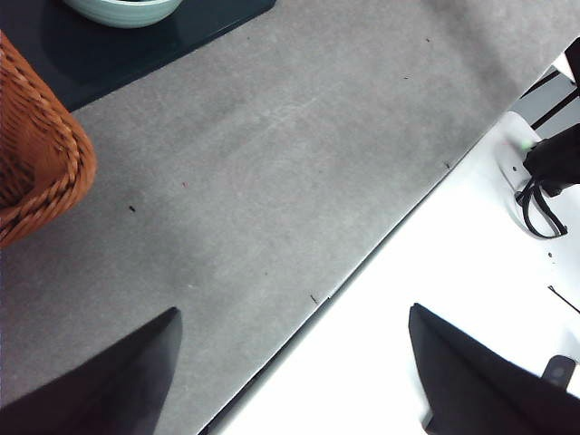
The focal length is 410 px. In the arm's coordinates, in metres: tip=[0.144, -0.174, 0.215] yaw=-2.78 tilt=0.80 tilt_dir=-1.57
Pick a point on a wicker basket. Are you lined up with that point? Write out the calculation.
Wicker basket: pixel (47, 154)
Going straight down, the gripper lands at: (204, 356)
Gap right in the picture ≈ -0.110 m
Gap up in the picture ≈ 0.111 m
Picture right, in the arm's axes = (cos(yaw), sin(yaw)) = (cos(-2.78), sin(-2.78)) = (-0.935, -0.354)
Picture up, in the arm's axes = (-sin(yaw), cos(yaw)) = (0.354, -0.935)
Move = gap right × picture right + gap up × picture up = -0.110 × (-0.935, -0.354) + 0.111 × (0.354, -0.935) = (0.142, -0.065) m
Goal = tip + move = (0.144, -0.174) + (0.142, -0.065) = (0.286, -0.239) m
Length of the move = √(0.142² + (-0.065)²) = 0.156 m
Lined up (within 0.02 m)? 0.156 ≥ 0.02, so no
